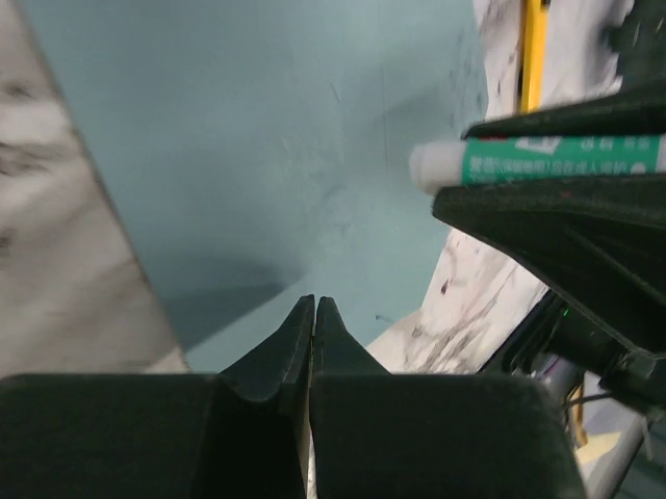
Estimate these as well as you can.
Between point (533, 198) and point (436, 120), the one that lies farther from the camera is point (436, 120).
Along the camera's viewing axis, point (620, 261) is 107 mm out.
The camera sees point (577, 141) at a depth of 108 mm.
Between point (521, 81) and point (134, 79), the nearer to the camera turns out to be point (134, 79).
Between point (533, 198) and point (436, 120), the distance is 102 mm.
